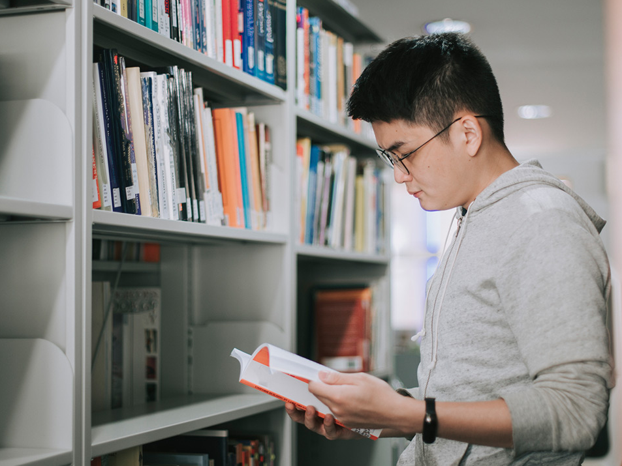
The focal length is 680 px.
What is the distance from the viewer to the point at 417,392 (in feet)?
4.47

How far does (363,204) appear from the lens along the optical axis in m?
2.59

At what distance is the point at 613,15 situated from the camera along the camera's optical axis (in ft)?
2.00

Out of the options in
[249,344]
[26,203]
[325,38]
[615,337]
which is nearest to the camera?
[26,203]

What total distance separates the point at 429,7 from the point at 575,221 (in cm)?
322

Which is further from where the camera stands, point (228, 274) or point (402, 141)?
point (228, 274)

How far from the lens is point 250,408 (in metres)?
1.67

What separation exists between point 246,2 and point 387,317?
4.57 ft

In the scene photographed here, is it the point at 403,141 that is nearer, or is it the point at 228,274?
the point at 403,141

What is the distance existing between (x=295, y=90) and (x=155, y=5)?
679 mm

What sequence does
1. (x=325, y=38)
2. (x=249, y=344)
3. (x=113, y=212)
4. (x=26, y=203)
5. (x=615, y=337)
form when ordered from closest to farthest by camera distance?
(x=26, y=203) → (x=113, y=212) → (x=249, y=344) → (x=325, y=38) → (x=615, y=337)

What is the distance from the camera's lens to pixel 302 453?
2.48 metres

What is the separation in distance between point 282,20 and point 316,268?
1064mm

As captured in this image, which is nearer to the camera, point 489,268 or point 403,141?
point 489,268

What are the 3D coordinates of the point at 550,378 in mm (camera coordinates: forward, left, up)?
(967, -338, -205)

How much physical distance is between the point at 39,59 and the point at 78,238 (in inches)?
12.4

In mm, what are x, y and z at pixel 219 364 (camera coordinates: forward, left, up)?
(1871, 251, -362)

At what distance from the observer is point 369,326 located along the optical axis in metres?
2.58

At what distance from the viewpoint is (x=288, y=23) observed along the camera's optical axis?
2.00 metres

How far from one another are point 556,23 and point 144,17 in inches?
134

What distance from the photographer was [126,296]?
181 cm

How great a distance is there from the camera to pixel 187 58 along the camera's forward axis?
151 centimetres

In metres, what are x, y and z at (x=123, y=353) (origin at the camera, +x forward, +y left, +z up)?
(1.76, 0.49, -0.31)
